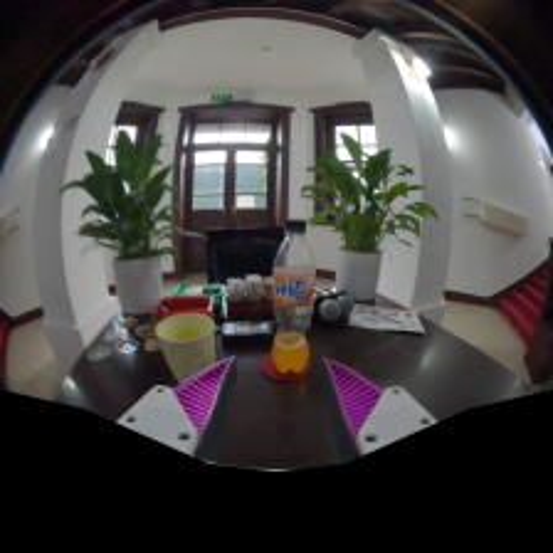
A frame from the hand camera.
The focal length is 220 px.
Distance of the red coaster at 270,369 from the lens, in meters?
0.339 meters
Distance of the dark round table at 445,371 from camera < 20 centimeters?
no
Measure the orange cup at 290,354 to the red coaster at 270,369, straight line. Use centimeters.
5.0 centimeters
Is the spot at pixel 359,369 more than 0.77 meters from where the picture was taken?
no
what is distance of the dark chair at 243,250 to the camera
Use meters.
1.007 meters
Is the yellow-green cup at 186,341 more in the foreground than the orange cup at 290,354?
yes
